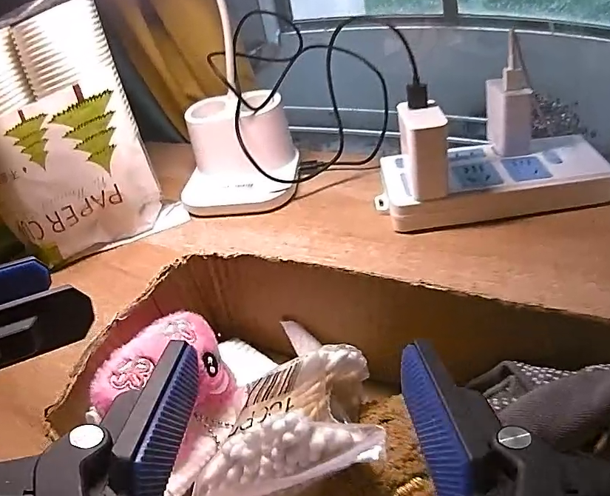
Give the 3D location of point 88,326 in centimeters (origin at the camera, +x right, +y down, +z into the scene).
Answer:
(-7.2, 2.7, 13.9)

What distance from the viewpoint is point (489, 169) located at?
1.079 feet

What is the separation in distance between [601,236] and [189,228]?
33.4 centimetres

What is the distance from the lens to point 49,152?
0.307 m

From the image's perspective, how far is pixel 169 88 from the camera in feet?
1.441

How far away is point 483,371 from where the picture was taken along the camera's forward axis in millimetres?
197

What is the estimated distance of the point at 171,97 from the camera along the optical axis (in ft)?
1.482

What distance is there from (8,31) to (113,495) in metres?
0.348

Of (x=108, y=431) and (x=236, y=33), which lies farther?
(x=236, y=33)

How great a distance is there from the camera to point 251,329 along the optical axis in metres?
0.259

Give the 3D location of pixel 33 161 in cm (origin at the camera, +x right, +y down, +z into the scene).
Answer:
(-21.1, -6.6, 30.5)

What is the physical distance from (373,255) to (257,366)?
12.7 centimetres

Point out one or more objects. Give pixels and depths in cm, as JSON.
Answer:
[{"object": "cotton swab bag", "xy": [299, 441], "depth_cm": 14.6}, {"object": "cardboard box", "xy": [381, 289], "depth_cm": 20.4}]

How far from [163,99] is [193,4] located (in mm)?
125

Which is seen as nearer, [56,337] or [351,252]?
[56,337]

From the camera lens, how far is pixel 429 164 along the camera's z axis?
0.976 ft

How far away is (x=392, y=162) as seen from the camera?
0.361 m

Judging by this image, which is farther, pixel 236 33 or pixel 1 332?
pixel 236 33
